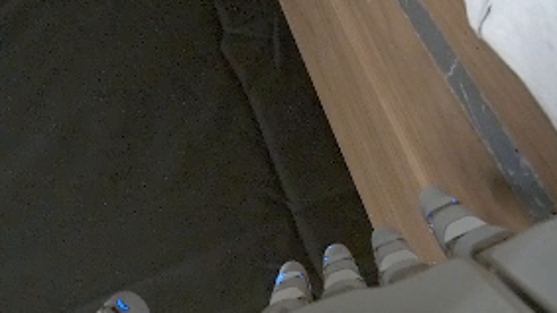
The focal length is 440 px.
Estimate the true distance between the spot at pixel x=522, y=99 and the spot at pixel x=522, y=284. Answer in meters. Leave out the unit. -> 0.123
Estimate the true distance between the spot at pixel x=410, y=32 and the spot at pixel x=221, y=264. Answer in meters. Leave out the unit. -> 0.301
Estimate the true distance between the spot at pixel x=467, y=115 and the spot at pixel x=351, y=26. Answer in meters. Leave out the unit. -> 0.162
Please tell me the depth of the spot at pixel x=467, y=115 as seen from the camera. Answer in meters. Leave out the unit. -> 0.214
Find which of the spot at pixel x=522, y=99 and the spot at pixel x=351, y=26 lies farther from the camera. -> spot at pixel x=351, y=26
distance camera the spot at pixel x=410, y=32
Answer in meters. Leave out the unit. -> 0.252
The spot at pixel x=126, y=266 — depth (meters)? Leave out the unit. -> 0.474
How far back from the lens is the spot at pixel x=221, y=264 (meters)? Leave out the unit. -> 0.460
